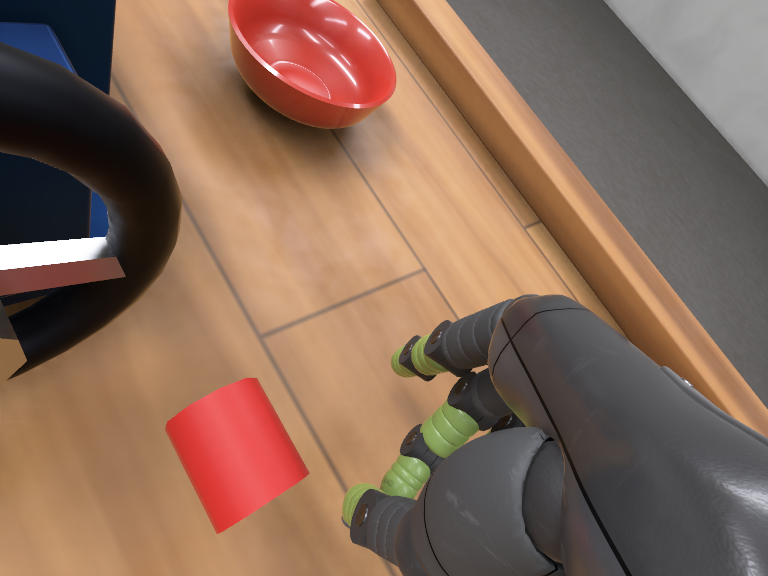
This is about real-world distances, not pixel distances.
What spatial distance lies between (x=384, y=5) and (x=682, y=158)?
3555mm

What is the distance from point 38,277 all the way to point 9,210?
1.62 inches

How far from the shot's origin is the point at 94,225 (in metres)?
0.193

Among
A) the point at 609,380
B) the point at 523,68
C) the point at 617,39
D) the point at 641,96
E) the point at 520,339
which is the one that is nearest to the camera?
the point at 609,380

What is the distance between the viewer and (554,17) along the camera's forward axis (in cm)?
348.4

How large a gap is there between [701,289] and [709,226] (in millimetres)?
701

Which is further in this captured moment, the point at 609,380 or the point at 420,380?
the point at 420,380

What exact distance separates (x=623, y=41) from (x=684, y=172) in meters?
1.548

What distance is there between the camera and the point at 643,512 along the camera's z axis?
0.229 feet

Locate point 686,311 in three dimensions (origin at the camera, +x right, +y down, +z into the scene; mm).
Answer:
(237, 18, 383)

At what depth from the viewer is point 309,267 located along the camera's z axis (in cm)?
26.6

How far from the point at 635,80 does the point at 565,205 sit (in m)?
4.013

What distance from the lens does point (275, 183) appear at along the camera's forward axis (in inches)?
11.20

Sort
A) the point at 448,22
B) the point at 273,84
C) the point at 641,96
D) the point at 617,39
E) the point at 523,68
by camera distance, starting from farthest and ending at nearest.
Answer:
the point at 617,39
the point at 641,96
the point at 523,68
the point at 448,22
the point at 273,84

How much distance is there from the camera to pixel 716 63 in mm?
3960

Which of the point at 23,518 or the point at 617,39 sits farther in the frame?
the point at 617,39

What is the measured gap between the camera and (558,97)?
9.178 feet

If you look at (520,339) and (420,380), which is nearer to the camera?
(520,339)

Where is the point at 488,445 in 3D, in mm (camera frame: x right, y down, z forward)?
(22, 33, 101)

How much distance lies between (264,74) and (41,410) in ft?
0.643

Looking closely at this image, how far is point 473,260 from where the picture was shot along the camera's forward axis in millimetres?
336

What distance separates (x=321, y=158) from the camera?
1.029 feet

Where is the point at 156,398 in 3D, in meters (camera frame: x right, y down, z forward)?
(-0.092, 0.045, 0.197)
